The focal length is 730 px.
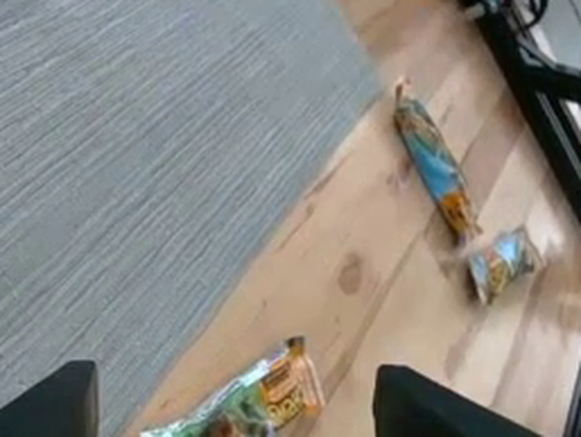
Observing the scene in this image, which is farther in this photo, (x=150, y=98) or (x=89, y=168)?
(x=150, y=98)

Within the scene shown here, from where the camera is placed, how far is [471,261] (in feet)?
1.860

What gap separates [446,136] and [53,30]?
37.3 cm

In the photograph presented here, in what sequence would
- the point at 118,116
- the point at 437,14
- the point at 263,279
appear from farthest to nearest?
the point at 437,14 > the point at 263,279 > the point at 118,116

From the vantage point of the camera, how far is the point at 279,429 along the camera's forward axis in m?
0.349

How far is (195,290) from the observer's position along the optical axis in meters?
0.349

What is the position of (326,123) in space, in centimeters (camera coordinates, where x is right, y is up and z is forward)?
(2.1, 6.1, 48.9)

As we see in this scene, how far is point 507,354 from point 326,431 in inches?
9.62

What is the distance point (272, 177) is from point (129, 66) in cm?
10.6

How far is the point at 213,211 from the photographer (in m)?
0.377

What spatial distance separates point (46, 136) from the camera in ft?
1.008

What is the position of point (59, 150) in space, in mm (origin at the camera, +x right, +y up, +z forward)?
(-100, 30, 311)

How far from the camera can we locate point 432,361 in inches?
19.59

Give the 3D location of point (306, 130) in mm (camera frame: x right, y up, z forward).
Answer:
(8, 54, 467)

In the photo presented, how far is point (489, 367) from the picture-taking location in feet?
1.830

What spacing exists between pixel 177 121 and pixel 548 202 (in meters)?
0.492

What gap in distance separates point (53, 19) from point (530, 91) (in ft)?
1.846

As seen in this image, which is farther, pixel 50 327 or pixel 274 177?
pixel 274 177

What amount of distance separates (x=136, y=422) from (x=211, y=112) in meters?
0.177

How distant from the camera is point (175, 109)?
378 mm

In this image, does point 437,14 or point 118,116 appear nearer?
point 118,116

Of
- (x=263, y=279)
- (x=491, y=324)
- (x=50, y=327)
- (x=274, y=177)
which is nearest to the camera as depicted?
(x=50, y=327)

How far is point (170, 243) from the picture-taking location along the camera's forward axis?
345 mm
